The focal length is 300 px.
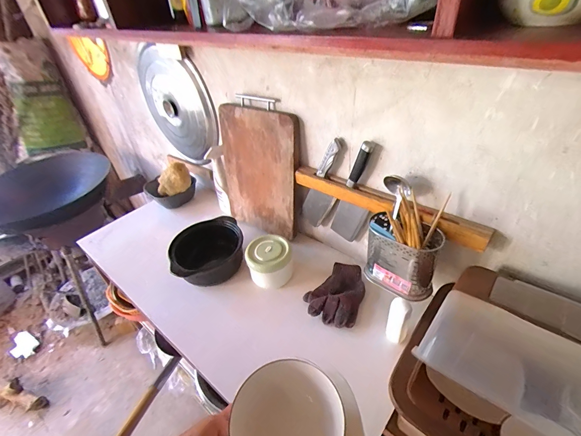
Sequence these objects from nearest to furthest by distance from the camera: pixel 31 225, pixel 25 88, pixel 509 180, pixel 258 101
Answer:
pixel 509 180
pixel 258 101
pixel 31 225
pixel 25 88

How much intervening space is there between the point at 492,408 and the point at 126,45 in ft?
4.694

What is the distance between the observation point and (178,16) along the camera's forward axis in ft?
1.951

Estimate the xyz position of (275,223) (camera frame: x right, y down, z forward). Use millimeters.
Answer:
(-48, 17, 981)

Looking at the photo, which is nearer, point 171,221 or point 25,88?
point 171,221

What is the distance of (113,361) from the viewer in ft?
4.922

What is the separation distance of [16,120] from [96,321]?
3.880 ft

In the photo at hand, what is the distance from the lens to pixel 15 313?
1.787 metres

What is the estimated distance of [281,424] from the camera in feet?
1.206

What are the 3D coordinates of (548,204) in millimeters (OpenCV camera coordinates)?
(446, -24, 520)

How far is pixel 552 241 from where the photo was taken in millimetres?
543

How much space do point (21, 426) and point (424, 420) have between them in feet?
5.511

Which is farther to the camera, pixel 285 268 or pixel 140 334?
pixel 140 334

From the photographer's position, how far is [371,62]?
587 millimetres

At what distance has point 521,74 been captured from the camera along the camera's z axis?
17.82 inches

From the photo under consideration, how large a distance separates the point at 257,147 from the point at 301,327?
51.4 cm

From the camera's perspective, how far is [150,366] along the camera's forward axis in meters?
1.469

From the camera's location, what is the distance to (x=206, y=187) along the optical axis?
122.2 centimetres

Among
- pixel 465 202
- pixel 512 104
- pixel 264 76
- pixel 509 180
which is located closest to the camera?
pixel 512 104

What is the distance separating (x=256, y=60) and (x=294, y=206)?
404 mm

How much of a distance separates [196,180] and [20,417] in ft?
4.256

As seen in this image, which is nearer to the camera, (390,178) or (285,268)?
(390,178)

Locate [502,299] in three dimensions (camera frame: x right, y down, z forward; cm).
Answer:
(38.0, 14.6, 53.8)
